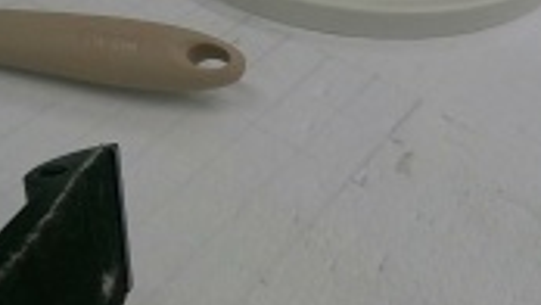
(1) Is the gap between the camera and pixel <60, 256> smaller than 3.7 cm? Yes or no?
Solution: no
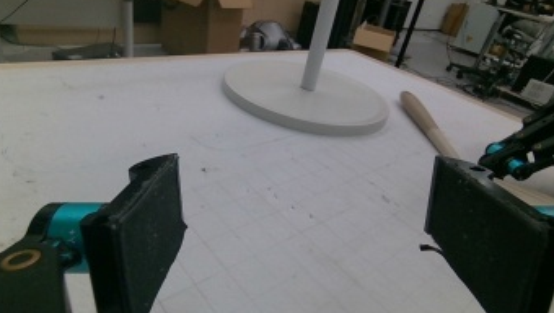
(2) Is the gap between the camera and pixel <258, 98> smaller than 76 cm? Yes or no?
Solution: yes
